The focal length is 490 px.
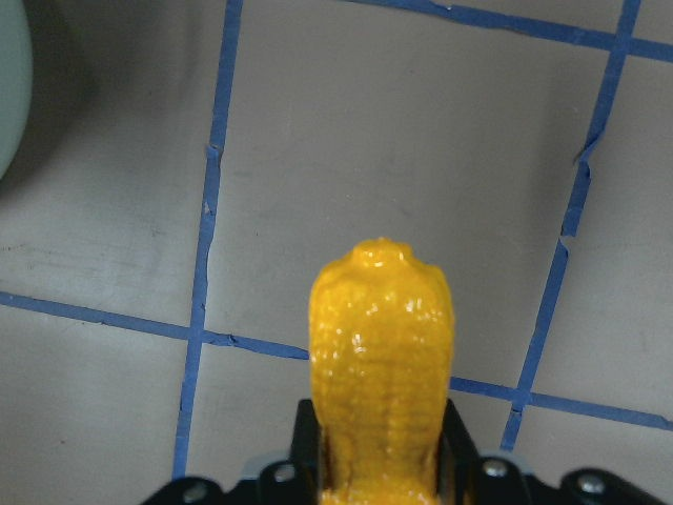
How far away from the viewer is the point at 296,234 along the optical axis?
32.8 centimetres

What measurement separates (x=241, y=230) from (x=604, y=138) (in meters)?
0.24

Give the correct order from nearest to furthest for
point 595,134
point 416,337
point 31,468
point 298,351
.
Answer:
point 416,337
point 595,134
point 298,351
point 31,468

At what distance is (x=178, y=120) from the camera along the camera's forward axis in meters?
0.32

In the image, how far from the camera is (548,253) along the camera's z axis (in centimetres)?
32.2

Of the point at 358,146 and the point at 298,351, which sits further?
the point at 298,351

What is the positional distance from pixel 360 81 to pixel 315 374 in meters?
0.22

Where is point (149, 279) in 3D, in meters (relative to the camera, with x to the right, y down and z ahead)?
(-0.132, 0.019, 0.341)

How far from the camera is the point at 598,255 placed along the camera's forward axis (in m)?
0.32

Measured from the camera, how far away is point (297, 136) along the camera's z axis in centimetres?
31.4

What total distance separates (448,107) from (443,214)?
0.07 m

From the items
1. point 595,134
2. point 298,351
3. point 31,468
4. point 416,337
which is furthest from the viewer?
point 31,468

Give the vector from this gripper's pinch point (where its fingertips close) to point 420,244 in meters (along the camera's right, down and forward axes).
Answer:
(0.042, -0.063, 0.164)

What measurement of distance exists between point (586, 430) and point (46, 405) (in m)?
0.40

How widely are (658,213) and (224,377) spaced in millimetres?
313

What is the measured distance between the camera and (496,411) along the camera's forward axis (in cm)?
34.9

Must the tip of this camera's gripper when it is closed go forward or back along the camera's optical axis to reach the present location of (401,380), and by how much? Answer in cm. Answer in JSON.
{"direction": "back", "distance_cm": 2.4}

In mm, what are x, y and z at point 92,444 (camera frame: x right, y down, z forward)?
(-189, 147, 374)

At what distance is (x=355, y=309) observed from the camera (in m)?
0.14

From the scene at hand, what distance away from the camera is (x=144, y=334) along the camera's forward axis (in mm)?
351

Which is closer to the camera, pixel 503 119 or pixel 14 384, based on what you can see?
pixel 503 119

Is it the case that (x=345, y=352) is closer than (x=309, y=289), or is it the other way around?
(x=345, y=352)

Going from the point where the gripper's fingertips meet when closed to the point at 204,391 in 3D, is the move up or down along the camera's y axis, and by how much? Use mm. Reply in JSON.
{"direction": "down", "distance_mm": 44}

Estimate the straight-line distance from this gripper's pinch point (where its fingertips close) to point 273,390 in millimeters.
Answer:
208

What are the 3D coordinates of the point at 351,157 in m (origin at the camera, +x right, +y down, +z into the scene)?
(0.008, -0.061, 0.315)

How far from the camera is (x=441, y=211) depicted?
319 mm

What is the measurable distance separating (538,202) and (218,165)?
0.687 ft
